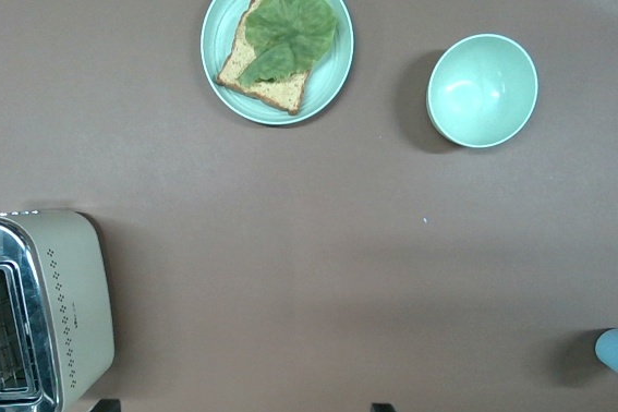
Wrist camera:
depth of the plate at (326, 81)
~0.561 meters
will need to grip the green bowl at (483, 82), how wide is it
~0.133 meters
What's the distance to the green bowl at (483, 82) from the camera position?
~0.552 meters
